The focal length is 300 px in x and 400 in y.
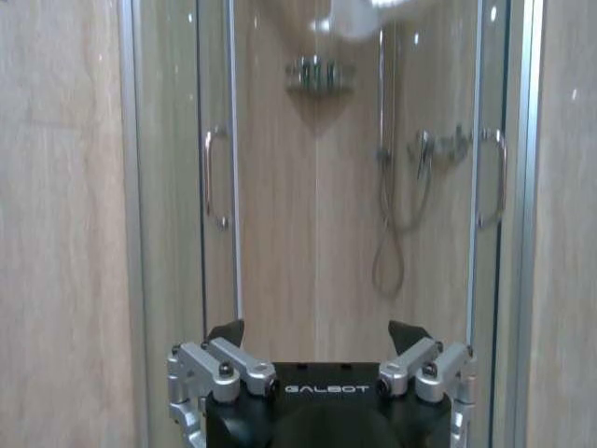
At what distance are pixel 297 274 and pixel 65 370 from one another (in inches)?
34.74

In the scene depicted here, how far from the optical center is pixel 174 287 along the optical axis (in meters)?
0.956

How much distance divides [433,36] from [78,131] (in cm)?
115.0

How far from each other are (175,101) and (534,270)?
3.861 ft

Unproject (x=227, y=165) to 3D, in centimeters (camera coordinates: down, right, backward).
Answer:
(-9.5, -15.3, -61.2)

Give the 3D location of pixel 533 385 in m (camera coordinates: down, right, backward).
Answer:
(0.373, 0.724, -0.945)

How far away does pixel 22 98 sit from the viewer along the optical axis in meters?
0.718

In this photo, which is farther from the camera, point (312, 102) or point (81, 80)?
point (312, 102)

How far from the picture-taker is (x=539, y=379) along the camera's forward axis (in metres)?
0.934

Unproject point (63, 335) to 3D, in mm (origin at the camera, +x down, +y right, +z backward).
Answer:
(214, -632, -790)

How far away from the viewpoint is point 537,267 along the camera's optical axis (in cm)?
92.0

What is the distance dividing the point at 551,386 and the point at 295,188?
105.5 centimetres

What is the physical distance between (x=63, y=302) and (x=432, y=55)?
1294 mm

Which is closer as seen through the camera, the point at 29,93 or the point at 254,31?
the point at 29,93

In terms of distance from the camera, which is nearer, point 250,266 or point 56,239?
point 56,239

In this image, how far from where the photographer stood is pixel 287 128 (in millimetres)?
1351

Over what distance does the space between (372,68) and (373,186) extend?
36.7 cm

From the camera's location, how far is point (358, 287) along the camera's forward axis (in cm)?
135.3

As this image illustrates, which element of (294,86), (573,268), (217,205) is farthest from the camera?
(294,86)

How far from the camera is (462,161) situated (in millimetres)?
1037

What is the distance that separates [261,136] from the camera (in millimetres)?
1247

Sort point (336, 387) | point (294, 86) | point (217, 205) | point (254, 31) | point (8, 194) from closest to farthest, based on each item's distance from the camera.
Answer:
point (336, 387), point (217, 205), point (8, 194), point (254, 31), point (294, 86)

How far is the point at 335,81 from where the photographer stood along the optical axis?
133.9 cm
